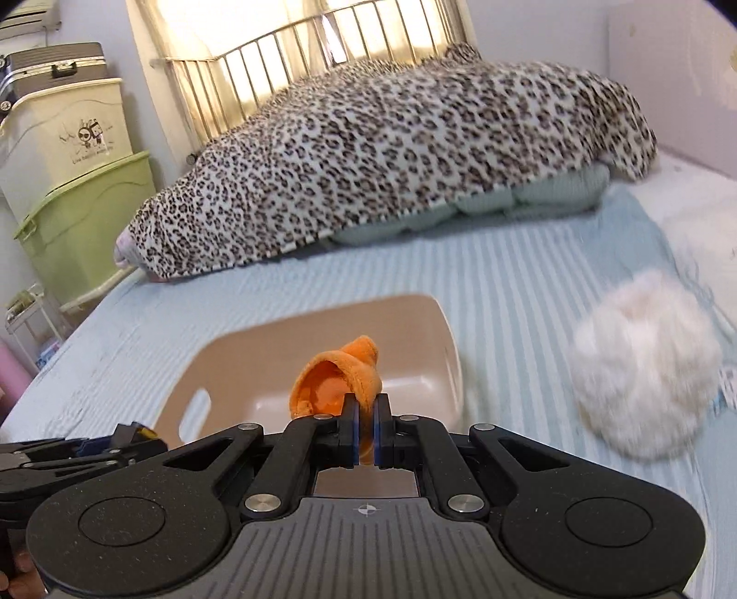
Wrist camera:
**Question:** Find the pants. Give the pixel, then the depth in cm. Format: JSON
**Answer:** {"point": null, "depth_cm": null}

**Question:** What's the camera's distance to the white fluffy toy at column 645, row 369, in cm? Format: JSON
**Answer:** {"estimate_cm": 21.6}

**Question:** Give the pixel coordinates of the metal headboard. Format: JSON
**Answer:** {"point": [323, 51]}

